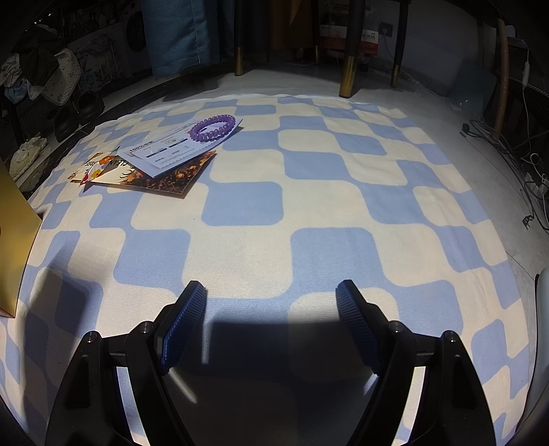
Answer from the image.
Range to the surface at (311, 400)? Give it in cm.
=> That's 7.8 cm.
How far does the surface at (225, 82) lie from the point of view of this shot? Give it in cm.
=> It's 40.5 cm away.
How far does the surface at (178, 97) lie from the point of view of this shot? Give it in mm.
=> Roughly 363 mm.
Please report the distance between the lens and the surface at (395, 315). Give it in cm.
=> The camera is 10.1 cm from the surface at (395, 315).
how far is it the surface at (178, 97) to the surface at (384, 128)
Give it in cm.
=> Straight line: 40.9 cm.
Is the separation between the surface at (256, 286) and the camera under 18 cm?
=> Yes
